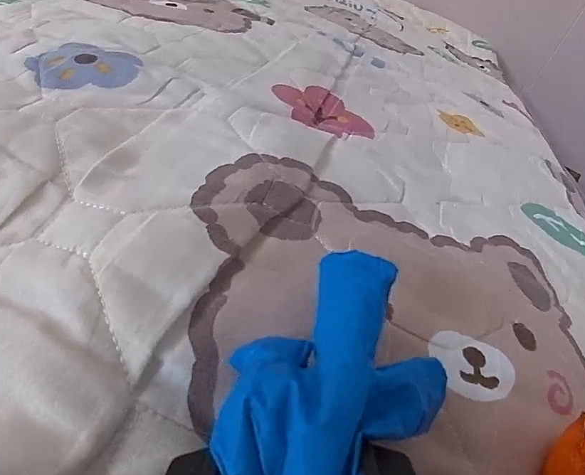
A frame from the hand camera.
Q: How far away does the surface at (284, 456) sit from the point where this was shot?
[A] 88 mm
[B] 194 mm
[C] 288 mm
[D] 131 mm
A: [A] 88 mm
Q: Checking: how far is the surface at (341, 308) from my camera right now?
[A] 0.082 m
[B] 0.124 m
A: [B] 0.124 m
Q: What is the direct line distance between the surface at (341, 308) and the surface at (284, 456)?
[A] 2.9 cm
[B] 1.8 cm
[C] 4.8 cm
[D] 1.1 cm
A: [C] 4.8 cm
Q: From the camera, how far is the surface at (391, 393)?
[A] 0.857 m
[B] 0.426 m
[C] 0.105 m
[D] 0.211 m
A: [C] 0.105 m
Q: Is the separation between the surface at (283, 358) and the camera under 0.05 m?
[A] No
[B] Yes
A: [A] No
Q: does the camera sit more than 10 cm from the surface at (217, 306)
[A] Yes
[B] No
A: [A] Yes
